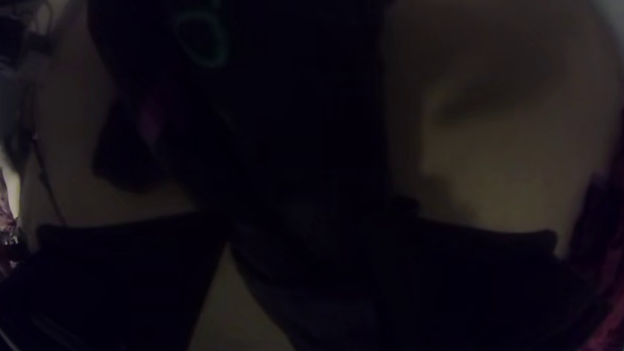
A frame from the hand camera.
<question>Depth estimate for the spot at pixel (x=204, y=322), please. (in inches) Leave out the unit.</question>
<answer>8.1</answer>
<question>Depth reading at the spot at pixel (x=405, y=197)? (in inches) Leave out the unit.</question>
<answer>6.9</answer>
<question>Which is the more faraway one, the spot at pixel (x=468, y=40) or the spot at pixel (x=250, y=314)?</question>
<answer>spot at pixel (x=250, y=314)</answer>
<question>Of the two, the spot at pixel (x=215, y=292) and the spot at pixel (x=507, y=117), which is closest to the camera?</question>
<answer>spot at pixel (x=507, y=117)</answer>
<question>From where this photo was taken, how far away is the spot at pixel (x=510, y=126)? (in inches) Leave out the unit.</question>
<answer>6.3</answer>
